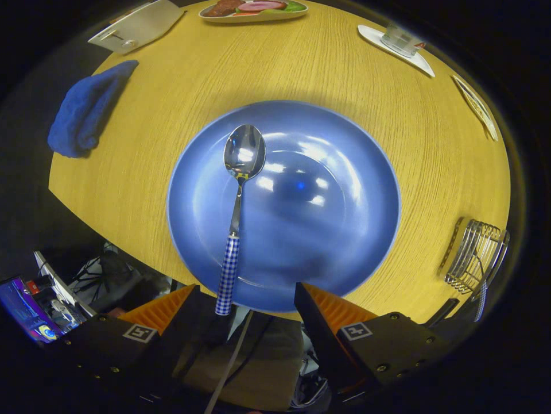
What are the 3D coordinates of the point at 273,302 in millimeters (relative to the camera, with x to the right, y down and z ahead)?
(1, 98, 150)

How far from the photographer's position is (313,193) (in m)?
0.16

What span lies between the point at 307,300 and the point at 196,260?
103mm

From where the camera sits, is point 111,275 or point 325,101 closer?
point 325,101

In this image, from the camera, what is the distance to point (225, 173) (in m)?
0.16

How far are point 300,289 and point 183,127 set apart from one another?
0.21m

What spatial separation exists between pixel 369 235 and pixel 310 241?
55 mm

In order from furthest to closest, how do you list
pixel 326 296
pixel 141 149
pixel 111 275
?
pixel 111 275, pixel 141 149, pixel 326 296

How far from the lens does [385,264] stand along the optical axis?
16.2 centimetres

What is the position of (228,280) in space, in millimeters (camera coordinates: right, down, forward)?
(-38, 70, 143)

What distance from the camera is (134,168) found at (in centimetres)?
17.6

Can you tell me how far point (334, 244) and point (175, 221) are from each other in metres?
0.14

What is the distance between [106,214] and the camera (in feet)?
0.62

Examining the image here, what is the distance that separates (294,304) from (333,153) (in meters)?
0.15

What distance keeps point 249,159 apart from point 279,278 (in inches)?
4.83

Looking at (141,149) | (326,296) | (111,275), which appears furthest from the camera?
(111,275)

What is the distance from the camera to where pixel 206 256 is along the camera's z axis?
160 mm

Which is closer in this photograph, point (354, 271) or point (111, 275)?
point (354, 271)

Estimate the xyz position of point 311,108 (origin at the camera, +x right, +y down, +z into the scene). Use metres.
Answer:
(0.031, -0.090, 0.131)

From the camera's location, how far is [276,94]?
155 mm

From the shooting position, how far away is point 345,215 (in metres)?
0.15

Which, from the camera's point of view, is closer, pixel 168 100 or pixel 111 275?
pixel 168 100

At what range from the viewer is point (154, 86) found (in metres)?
0.16
